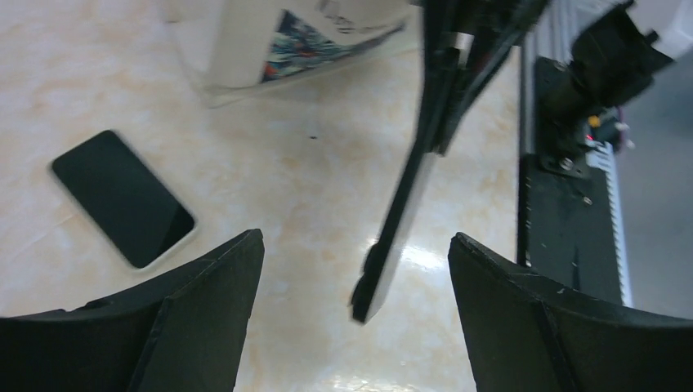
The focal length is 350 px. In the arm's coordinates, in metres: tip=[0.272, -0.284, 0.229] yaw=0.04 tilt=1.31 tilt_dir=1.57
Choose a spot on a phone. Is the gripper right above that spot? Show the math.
Phone: pixel (138, 214)
Going straight down, the gripper lands at: (322, 310)
Error right in the image: about -0.179 m
Error up in the image: about 0.080 m
Image right, in the arm's axes = (cos(yaw), sin(yaw)) = (cos(0.04), sin(0.04)) = (0.999, 0.040)
Image up, in the arm's axes = (-sin(yaw), cos(yaw)) = (-0.040, 0.999)
Move = error right * image right + error up * image up = -0.179 * (0.999, 0.040) + 0.080 * (-0.040, 0.999) = (-0.182, 0.073) m
New position = tip + move = (0.272, -0.284) + (-0.182, 0.073) = (0.090, -0.211) m
Distance to move = sqrt((-0.182)^2 + 0.073^2) = 0.196 m
Lined up (within 0.02 m)? 0.196 >= 0.02, so no
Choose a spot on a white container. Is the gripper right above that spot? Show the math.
White container: pixel (253, 44)
Going straight down, the gripper lands at: (322, 310)
Error right in the image: about -0.080 m
Error up in the image: about 0.230 m
Image right, in the arm's axes = (cos(yaw), sin(yaw)) = (cos(0.04), sin(0.04)) = (0.999, 0.040)
Image up, in the arm's axes = (-sin(yaw), cos(yaw)) = (-0.040, 0.999)
Move = error right * image right + error up * image up = -0.080 * (0.999, 0.040) + 0.230 * (-0.040, 0.999) = (-0.089, 0.227) m
New position = tip + move = (0.272, -0.284) + (-0.089, 0.227) = (0.183, -0.057) m
Distance to move = sqrt((-0.089)^2 + 0.227^2) = 0.244 m
Lined up (within 0.02 m)? 0.244 >= 0.02, so no
